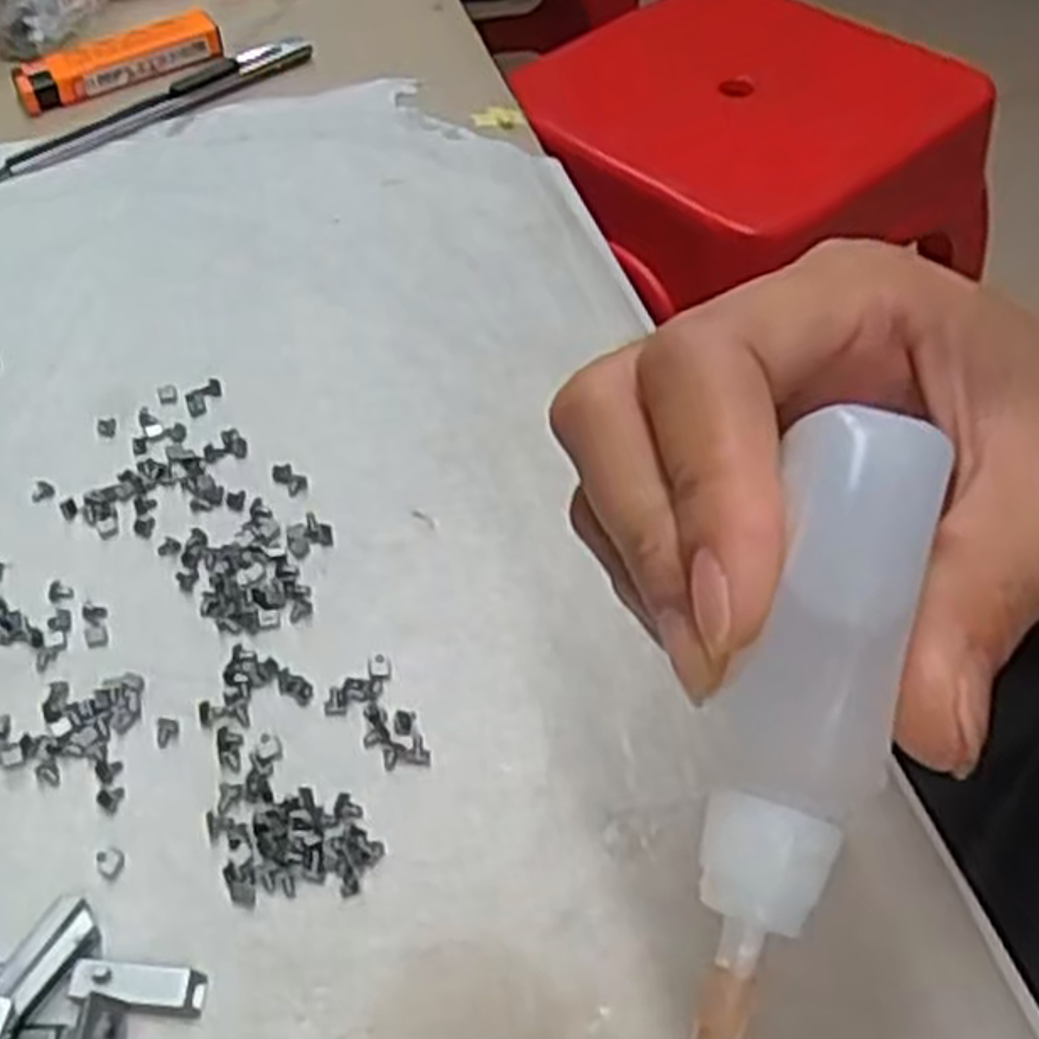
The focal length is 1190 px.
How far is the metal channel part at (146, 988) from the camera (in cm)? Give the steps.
Endpoints: (69, 979), (205, 994)
Physical size: about 2.6 cm
Size in pixels = sqrt((205 - 69)^2 + (994 - 979)^2) = 137 px
Distance from the camera = focal length * physical size / size in pixels = 1190 * 2.6 / 137 = 22.6 cm
